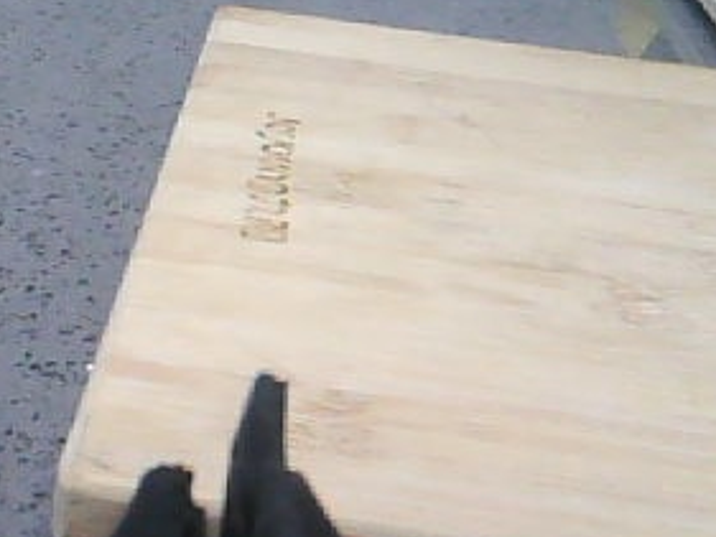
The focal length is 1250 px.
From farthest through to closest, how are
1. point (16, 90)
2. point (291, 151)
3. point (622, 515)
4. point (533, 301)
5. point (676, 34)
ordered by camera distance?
point (676, 34)
point (16, 90)
point (291, 151)
point (533, 301)
point (622, 515)

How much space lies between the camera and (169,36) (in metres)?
0.418

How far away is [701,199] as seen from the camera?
0.320 m

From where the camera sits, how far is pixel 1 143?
1.073ft

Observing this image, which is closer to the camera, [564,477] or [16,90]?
[564,477]

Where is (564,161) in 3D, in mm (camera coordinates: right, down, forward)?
(53, -27, 328)

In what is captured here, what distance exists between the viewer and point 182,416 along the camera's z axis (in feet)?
0.685

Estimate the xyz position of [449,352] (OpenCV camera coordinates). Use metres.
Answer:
(0.017, 0.016, 0.240)

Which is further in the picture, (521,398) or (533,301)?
(533,301)

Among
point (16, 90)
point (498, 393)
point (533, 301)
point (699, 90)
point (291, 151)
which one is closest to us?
point (498, 393)

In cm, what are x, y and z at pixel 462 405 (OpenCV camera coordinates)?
(1.9, 2.5, 22.6)

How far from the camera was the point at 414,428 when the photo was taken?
0.714 feet

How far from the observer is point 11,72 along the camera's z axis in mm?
369

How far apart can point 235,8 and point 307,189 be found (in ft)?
0.413

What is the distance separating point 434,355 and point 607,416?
3.3 centimetres

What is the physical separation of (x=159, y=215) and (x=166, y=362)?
0.056 m

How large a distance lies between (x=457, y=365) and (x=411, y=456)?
0.031 meters

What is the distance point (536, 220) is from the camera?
0.296m

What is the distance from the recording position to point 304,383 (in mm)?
224

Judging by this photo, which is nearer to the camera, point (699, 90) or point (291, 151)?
point (291, 151)

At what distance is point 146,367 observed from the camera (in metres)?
0.219

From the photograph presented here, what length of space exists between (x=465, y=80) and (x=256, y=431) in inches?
9.93

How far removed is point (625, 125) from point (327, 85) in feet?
0.274
